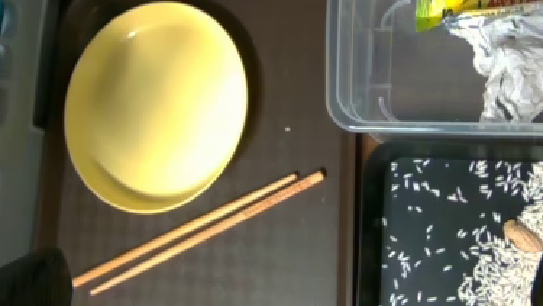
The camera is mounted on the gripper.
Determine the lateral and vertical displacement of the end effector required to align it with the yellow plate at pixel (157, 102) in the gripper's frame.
127 millimetres to the left and 93 millimetres down
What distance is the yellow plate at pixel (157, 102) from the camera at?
425 millimetres
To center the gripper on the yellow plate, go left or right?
left
